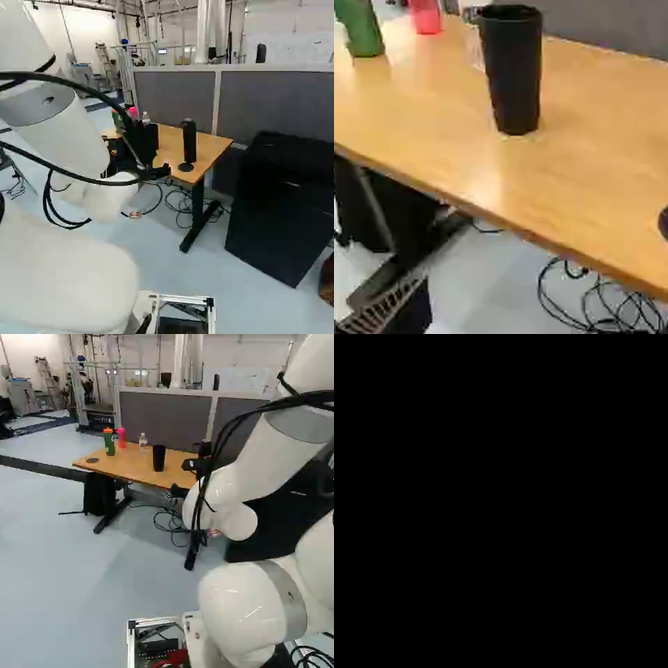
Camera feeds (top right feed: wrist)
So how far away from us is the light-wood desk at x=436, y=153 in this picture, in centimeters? I'd estimate 57.2 cm.
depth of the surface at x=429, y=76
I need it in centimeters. Around 79.8 cm.
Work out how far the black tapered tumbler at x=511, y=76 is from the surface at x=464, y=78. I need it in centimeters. 25.9 cm or so.
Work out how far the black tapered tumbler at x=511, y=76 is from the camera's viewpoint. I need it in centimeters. Approximately 54.1 cm.
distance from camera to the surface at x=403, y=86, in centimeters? Roughly 77.4 cm from the viewpoint.
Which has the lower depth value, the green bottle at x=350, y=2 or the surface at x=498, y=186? I'd say the surface at x=498, y=186.
